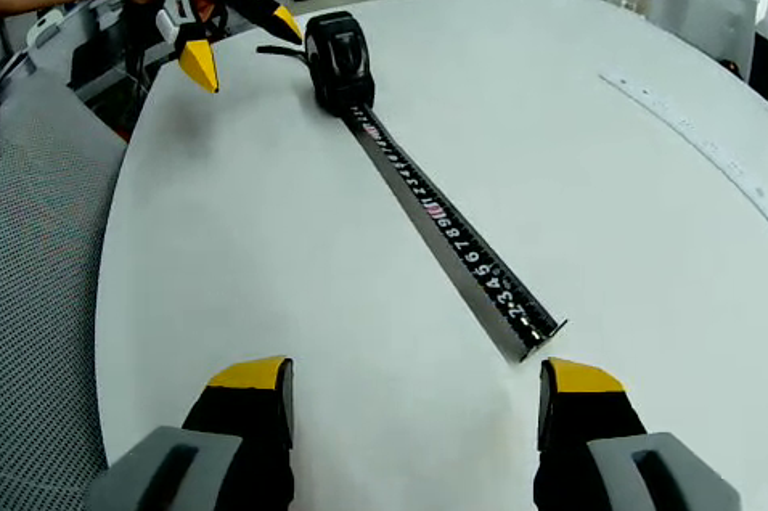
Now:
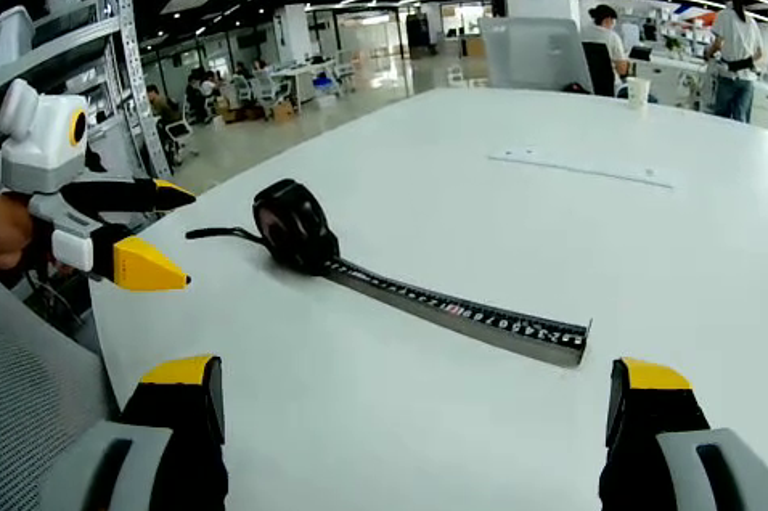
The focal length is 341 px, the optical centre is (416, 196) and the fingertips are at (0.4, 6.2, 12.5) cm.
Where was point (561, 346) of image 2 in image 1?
[512, 328]
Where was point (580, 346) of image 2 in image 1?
[535, 342]
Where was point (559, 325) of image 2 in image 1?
[531, 300]
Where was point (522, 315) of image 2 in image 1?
[500, 261]
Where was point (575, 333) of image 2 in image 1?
[540, 322]
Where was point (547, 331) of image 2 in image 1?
[511, 297]
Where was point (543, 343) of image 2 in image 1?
[497, 309]
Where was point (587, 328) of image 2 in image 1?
[558, 326]
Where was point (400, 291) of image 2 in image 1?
[398, 164]
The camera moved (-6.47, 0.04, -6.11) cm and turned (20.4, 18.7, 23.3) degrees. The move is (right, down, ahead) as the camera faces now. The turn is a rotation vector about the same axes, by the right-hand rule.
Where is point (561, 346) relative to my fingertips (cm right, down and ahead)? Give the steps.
Same point in image 1: (512, 328)
Lens distortion: too large to triangulate
Depth ~ 19.5 cm
Right of the camera ~ 9.6 cm
Down from the camera ~ 9.9 cm
From the fingertips = (right, down, depth) - fingertips = (9.6, 9.9, 19.5) - (0.4, 6.2, 12.5) = (9.2, 3.7, 7.0) cm
Between the fingers? no
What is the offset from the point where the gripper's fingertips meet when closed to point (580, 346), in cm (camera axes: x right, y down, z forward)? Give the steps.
Same point in image 1: (535, 342)
Lens distortion: too large to triangulate
Depth ~ 19.0 cm
Right of the camera ~ 10.8 cm
Down from the camera ~ 9.8 cm
From the fingertips = (right, down, depth) - fingertips = (10.8, 9.8, 19.0) - (0.4, 6.2, 12.5) = (10.4, 3.6, 6.5) cm
Between the fingers? no
